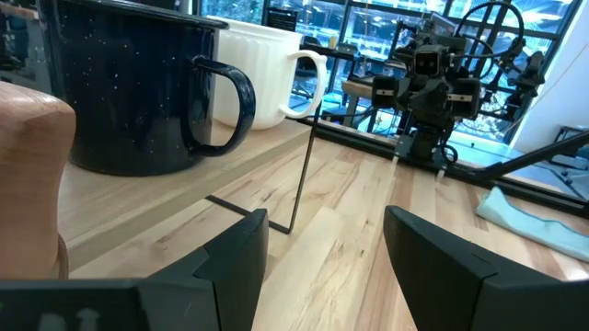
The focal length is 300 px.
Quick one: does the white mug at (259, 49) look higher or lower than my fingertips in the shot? higher
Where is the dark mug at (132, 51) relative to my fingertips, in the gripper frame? left: 3.5 inches, then up: 2.3 inches, then forward: 2.1 inches
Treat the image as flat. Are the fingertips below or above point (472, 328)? above
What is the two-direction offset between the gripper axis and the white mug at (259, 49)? left: 1.7 inches, then up: 2.5 inches
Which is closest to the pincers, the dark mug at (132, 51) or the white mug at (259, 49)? the dark mug
